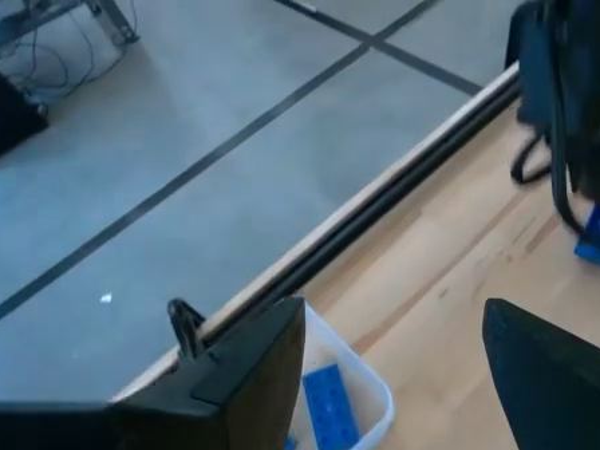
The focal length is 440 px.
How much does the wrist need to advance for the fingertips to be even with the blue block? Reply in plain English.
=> The remaining forward travel before the fingers are even with the blue block is 18.5 cm.
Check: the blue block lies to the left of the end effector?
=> yes
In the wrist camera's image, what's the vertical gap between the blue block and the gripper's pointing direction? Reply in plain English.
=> In the end effector's frame, the blue block's up/down displacement from the approach line is 18.6 cm down.
